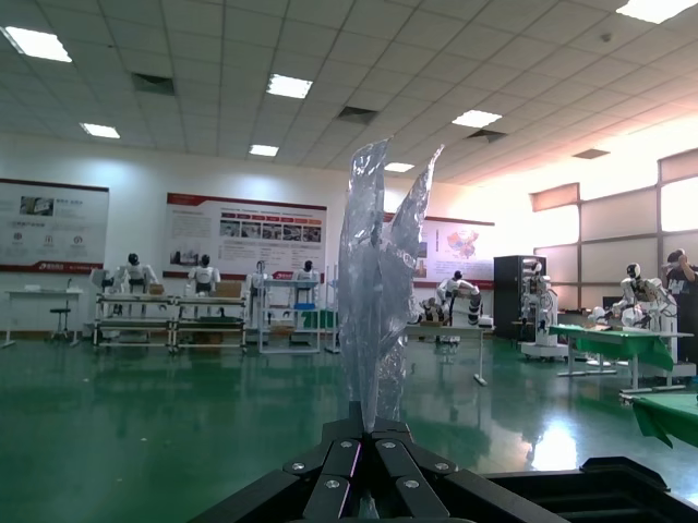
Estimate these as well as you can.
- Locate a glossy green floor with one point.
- column 165, row 424
